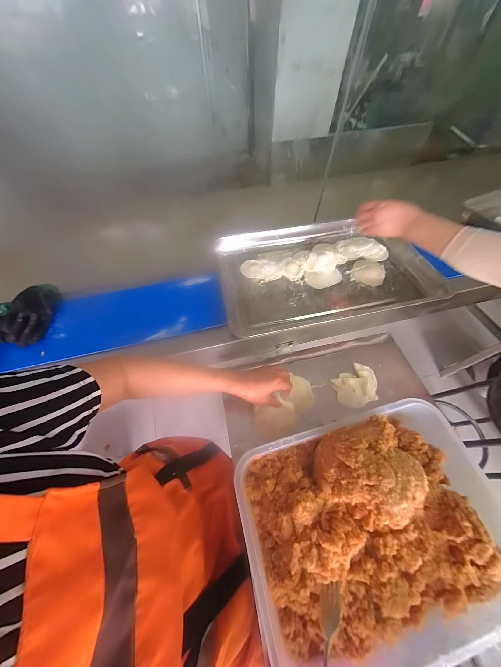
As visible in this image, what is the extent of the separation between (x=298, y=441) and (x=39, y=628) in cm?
31.4

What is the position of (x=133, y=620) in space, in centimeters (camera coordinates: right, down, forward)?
(-10.5, 25.9, 19.3)

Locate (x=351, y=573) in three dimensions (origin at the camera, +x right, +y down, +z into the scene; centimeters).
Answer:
(14.3, 33.9, 30.3)

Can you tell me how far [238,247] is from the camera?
702mm

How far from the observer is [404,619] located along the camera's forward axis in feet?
0.95

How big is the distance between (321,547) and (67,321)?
730mm

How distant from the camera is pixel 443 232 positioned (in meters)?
0.45

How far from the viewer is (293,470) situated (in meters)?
0.36

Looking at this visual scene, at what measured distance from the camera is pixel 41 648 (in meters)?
0.14

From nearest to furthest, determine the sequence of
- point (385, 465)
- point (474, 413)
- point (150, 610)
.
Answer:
point (150, 610) → point (385, 465) → point (474, 413)

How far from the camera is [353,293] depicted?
60.6 centimetres

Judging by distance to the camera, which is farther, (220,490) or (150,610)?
(220,490)

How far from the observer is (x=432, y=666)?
0.25 meters

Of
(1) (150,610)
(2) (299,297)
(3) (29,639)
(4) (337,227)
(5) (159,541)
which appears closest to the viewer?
(3) (29,639)

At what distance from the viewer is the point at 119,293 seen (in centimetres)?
62.0

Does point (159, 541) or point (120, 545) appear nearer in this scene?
point (120, 545)

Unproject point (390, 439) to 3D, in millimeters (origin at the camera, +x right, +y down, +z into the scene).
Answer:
(216, 163, 330)

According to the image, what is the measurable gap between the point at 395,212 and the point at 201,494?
0.75 meters

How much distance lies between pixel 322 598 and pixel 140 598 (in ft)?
0.84

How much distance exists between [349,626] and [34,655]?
14.14 inches

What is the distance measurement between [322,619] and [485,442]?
0.78m

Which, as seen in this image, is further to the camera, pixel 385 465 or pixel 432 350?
pixel 432 350

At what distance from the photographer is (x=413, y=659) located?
25.6cm
